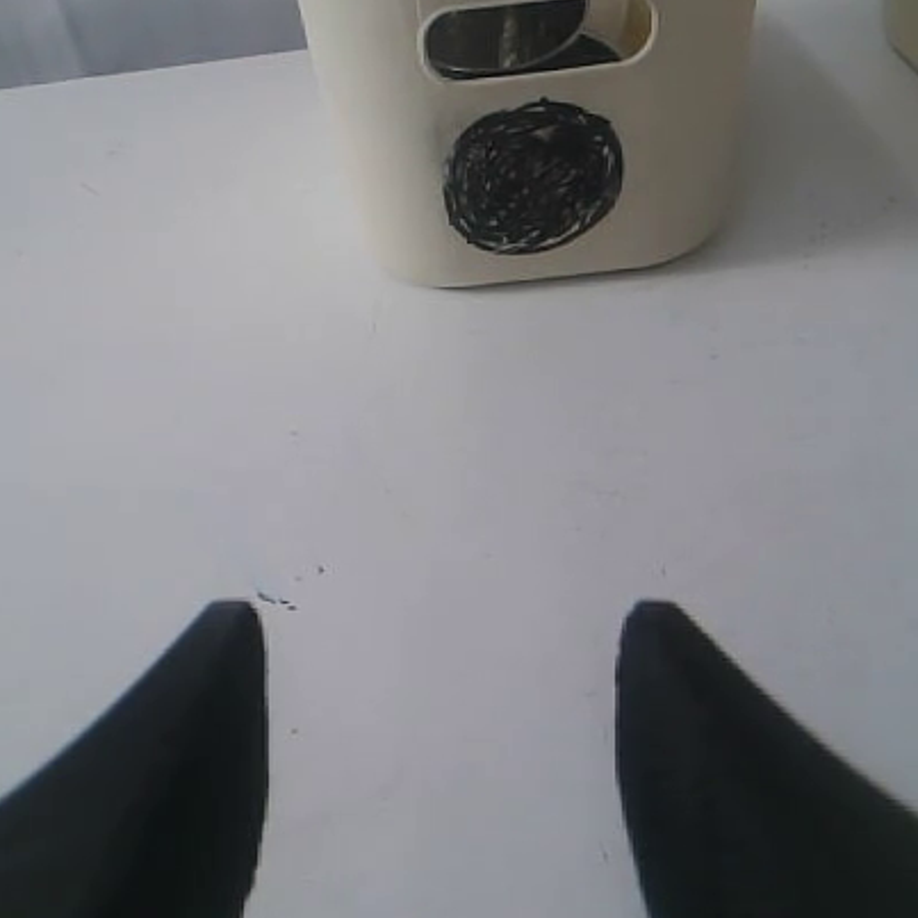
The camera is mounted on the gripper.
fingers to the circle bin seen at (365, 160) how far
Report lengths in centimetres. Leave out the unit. 29.6
